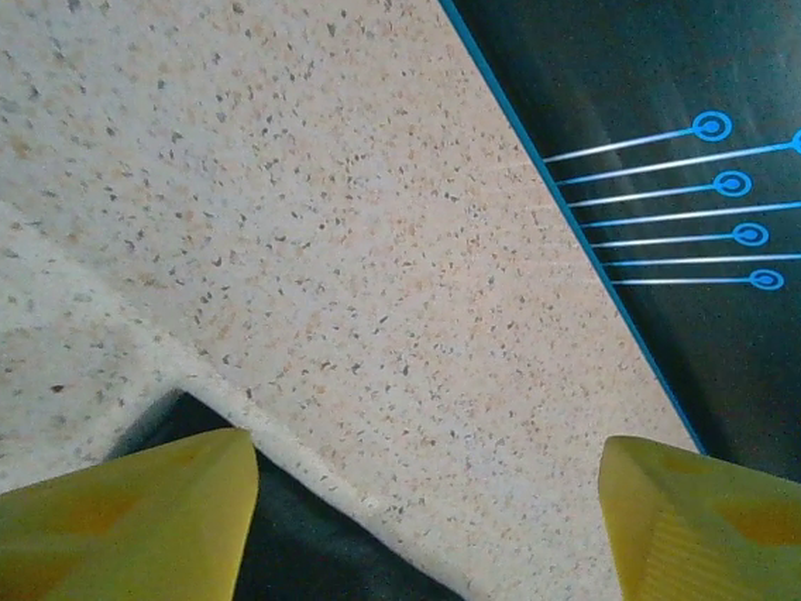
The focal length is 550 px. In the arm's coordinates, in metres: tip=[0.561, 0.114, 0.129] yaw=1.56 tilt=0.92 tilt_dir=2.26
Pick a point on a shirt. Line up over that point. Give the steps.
Shirt: at (299, 552)
Where the gripper would land: (171, 384)
Offset right in the image ≈ 0.049 m
Offset up in the image ≈ -0.068 m
Image right, in the arm's axes = (cos(yaw), sin(yaw)) = (cos(1.56), sin(1.56)) = (0.011, 1.000)
Image up, in the arm's axes = (-sin(yaw), cos(yaw)) = (-1.000, 0.011)
Move = offset right × image right + offset up × image up = 0.049 × (0.011, 1.000) + (-0.068) × (-1.000, 0.011) = (0.069, 0.048) m
Goal = tip + move = (0.561, 0.114) + (0.069, 0.048) = (0.630, 0.162) m
Length of the move = √(0.069² + 0.048²) = 0.084 m
Lined up before moving (within 0.02 m)? 0.084 ≥ 0.02, so no
